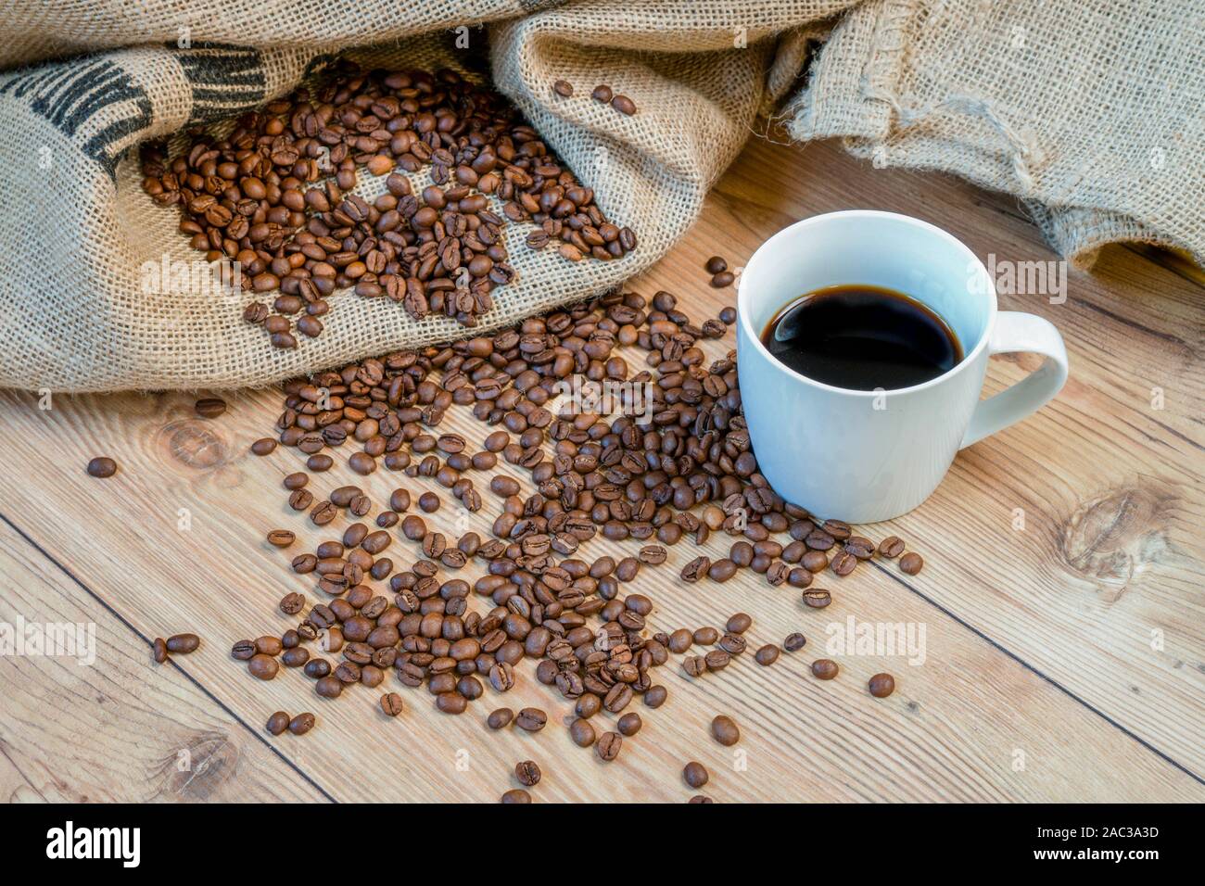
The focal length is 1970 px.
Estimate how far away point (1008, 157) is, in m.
0.705
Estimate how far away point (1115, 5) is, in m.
0.689
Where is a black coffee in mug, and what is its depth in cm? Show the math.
Location: (863, 337)
Opposite edges: (764, 331), (962, 349)
Size in the image = sqrt((962 - 764)**2 + (349 - 331)**2) = 199 px
Actual size ~ 6.6 cm
Distance = focal length * actual size / size in the image = 1970 * 6.6 / 199 = 65.3 cm
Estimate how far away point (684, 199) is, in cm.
72.9
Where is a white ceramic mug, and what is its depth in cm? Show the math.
Location: (879, 424)
Opposite edges: (802, 506), (951, 236)
Size in the image = sqrt((951 - 802)**2 + (506 - 236)**2) = 308 px
Actual size ~ 10.1 cm
Distance = focal length * actual size / size in the image = 1970 * 10.1 / 308 = 64.6 cm
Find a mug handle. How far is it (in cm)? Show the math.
Location: (1025, 388)
Opposite edges: (965, 448), (1045, 320)
Size in the image = sqrt((1045 - 965)**2 + (448 - 320)**2) = 151 px
Actual size ~ 4.9 cm
Distance = focal length * actual size / size in the image = 1970 * 4.9 / 151 = 63.9 cm
